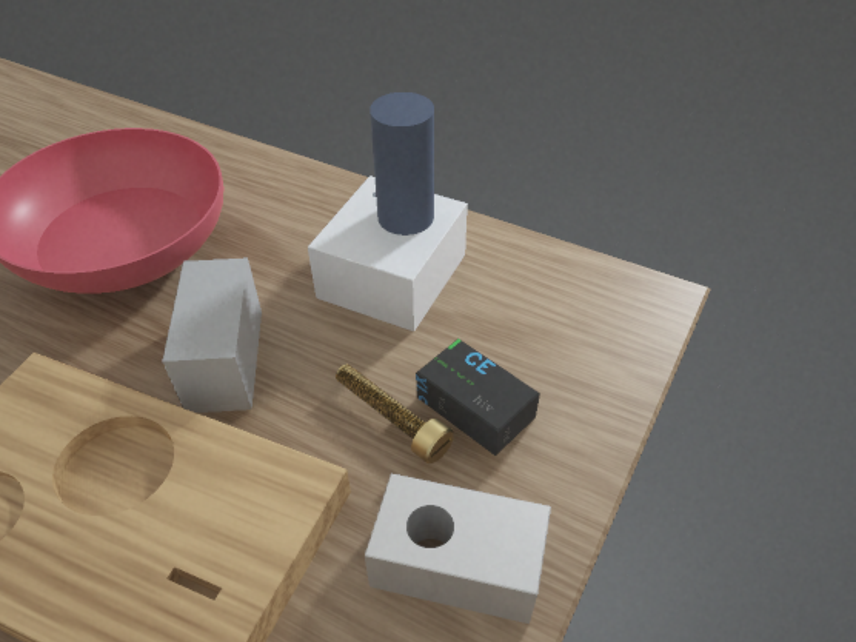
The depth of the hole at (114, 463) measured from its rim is 0.8 cm.
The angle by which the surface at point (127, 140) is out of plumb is 12 degrees.
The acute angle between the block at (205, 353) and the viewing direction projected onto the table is 4 degrees.
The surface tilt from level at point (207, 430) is 0 degrees.
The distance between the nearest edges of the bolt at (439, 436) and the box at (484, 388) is 0.9 cm.
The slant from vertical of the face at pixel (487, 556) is 90 degrees.
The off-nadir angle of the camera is 44 degrees.
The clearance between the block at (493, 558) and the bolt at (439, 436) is 2.2 cm.
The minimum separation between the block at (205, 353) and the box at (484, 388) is 8.0 cm.
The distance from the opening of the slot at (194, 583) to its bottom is 0.9 cm.
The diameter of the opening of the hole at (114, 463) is 5.1 cm.
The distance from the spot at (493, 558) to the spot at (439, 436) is 6.7 cm.
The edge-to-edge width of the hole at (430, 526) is 1.9 cm.
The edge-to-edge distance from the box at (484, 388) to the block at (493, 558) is 3.7 cm.
